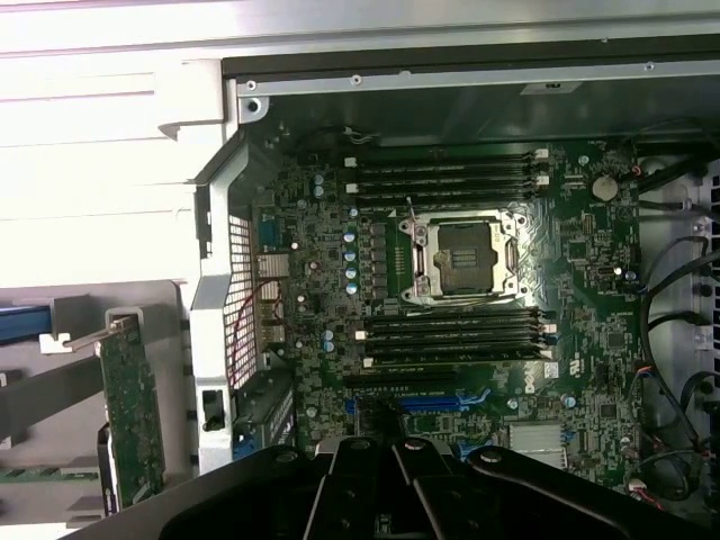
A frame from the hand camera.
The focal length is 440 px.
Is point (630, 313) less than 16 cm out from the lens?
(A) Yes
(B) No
(B) No
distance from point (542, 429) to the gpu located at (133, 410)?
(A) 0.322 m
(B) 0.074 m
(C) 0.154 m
(A) 0.322 m
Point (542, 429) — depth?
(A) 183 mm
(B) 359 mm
(B) 359 mm
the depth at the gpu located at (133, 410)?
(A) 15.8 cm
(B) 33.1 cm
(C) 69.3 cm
(B) 33.1 cm
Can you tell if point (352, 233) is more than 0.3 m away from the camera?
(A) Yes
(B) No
(A) Yes
